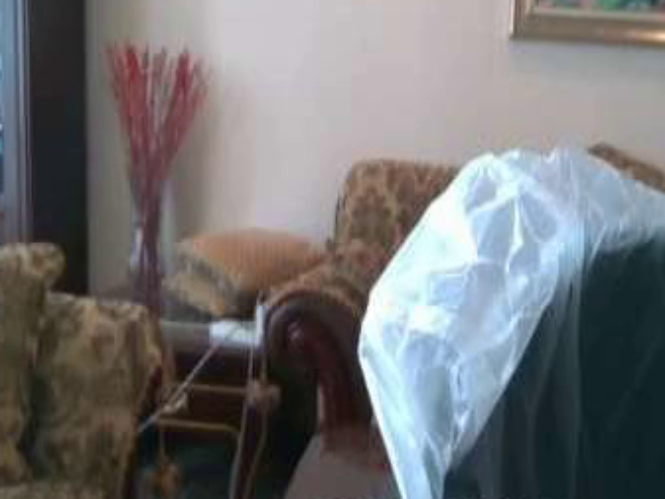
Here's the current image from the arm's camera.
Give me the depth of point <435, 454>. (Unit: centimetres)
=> 19 cm
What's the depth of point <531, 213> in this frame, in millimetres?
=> 214 mm
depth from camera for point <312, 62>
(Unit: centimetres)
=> 270 cm
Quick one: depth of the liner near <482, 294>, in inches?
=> 8 in
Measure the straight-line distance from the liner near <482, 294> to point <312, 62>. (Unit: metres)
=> 2.58 m
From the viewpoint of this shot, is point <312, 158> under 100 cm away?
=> No
